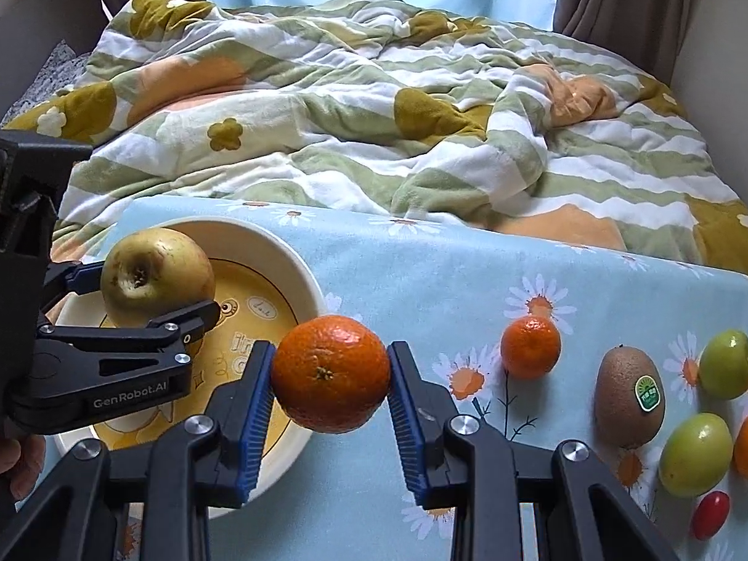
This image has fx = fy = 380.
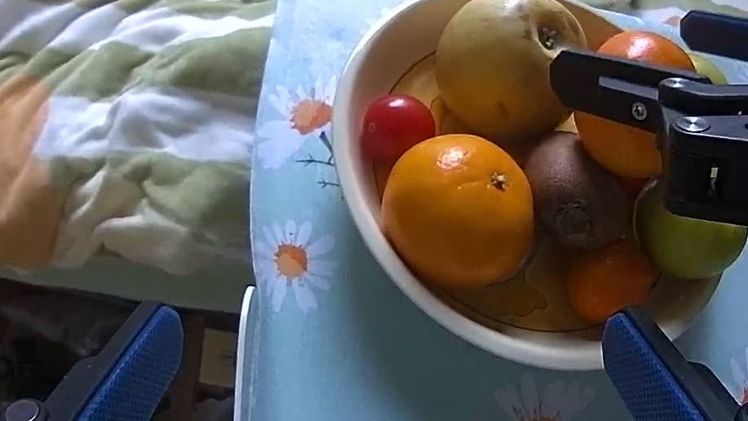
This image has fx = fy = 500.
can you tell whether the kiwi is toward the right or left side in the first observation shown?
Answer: right
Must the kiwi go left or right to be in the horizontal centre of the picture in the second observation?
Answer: left
